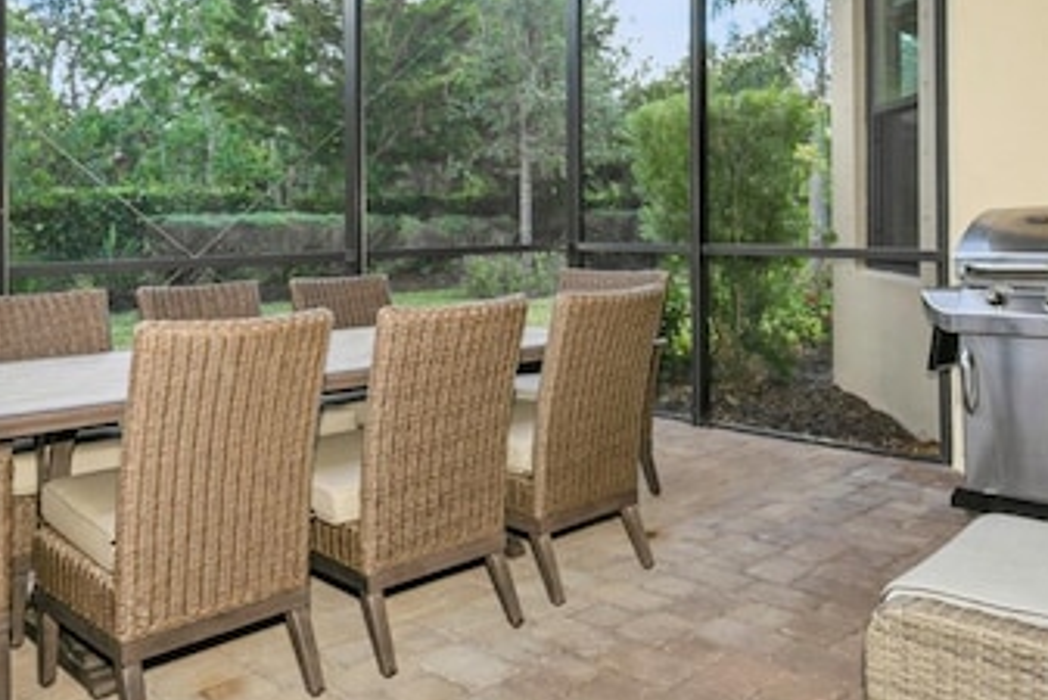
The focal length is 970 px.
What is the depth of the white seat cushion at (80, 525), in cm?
244.1
